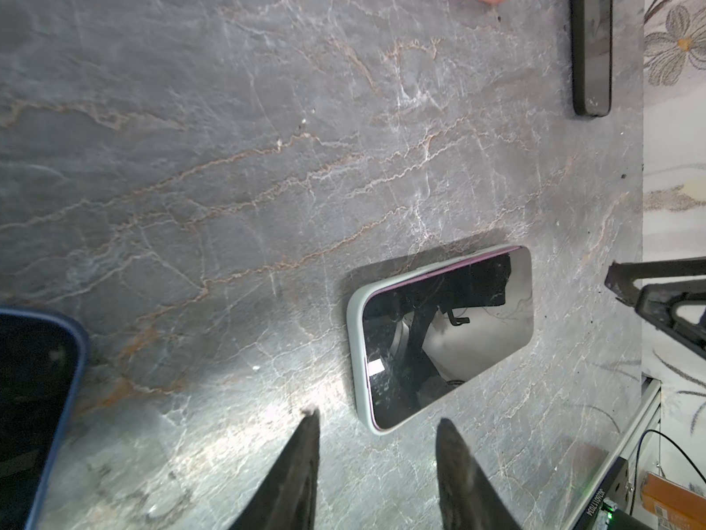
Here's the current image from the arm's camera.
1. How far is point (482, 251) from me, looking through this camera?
Relative to the camera, point (482, 251) sits at a depth of 197 mm.
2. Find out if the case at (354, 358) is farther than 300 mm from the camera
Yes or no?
no
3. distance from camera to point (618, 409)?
Seen from the camera, point (618, 409) lies at a depth of 384 mm.
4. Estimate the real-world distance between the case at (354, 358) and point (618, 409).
The distance from the case at (354, 358) to point (618, 409) is 462 mm.
